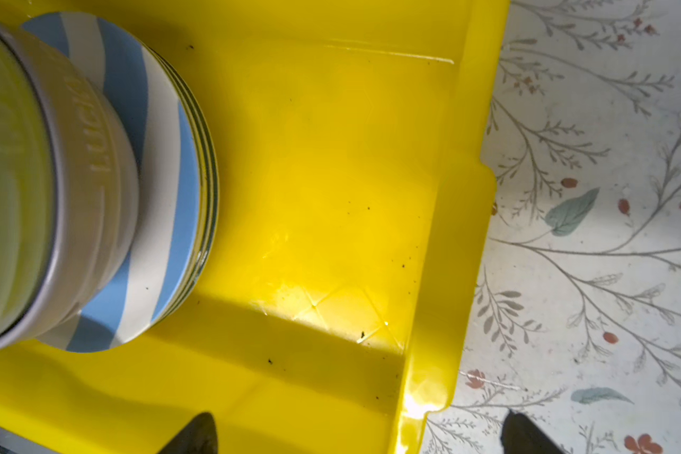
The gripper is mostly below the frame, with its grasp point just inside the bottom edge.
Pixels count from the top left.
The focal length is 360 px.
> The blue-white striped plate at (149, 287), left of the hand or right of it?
left
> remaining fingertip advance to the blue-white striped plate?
12.3 cm
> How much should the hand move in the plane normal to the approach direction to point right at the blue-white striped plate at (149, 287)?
13.0 cm left / 4.2 cm down
